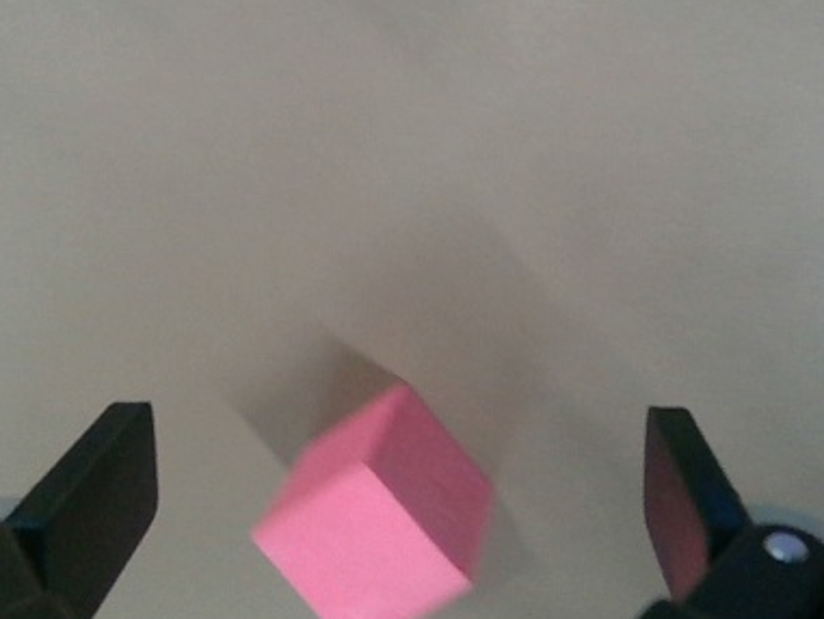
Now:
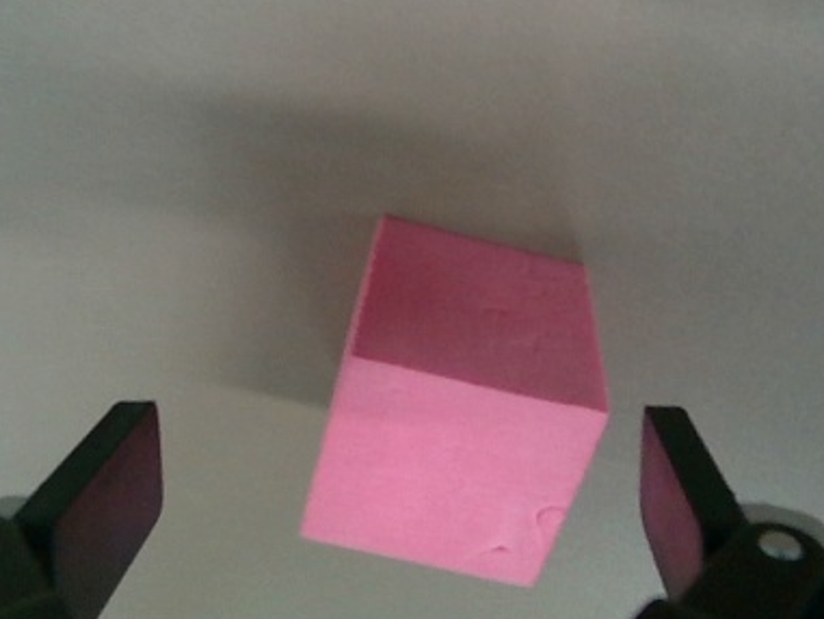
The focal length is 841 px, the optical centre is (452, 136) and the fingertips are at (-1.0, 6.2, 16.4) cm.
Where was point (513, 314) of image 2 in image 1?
[448, 492]
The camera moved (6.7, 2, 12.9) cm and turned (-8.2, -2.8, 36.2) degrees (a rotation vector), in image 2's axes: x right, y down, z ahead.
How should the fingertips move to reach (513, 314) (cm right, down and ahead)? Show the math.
Match in image 1: (448, 492)
Lens distortion: small
Corrected for the turn = (448, 492) rotated by (8.2, 2.8, -36.2) degrees = (653, 291)
Disparity in x = 653 − 513 = 140 px
Pixels from centre = 653 − 452 = 201 px
Depth = (focal length × move right − pixels from centre × move ahead) ÷ disparity = (841 × 6.7 − 201 × 12.9) ÷ 140 = (5634.7 − 2592.9) ÷ 140 = 3041.8 ÷ 140 = 21.7 cm
Right of the camera = (x − centre x) × depth ÷ focal length = (513 − 452) × 21.7 ÷ 841 = 1.6 cm
Down from the camera = (y − centre y) × depth ÷ focal length = (314 − 136) × 21.7 ÷ 841 = 4.6 cm
Offset = (right, down, depth) − fingertips = (1.6, 4.6, 21.7) − (-1.0, 6.2, 16.4) = (2.6, -1.6, 5.3) cm
Would the fingertips close on that exact spot? no
